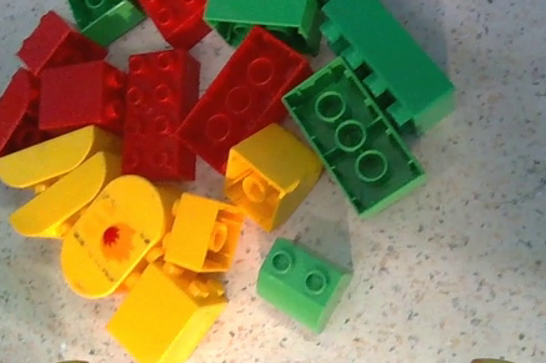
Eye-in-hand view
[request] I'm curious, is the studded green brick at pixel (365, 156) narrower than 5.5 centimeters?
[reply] Yes
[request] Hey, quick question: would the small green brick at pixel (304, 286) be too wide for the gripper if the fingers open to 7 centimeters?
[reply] No
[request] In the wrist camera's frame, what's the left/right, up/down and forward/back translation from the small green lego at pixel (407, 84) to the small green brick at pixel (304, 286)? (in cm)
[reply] Left by 4.1 centimeters / down by 8.0 centimeters / forward by 0.3 centimeters
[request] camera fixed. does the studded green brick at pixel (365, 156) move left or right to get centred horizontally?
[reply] Left
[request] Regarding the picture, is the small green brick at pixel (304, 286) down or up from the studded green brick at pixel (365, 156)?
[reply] Down
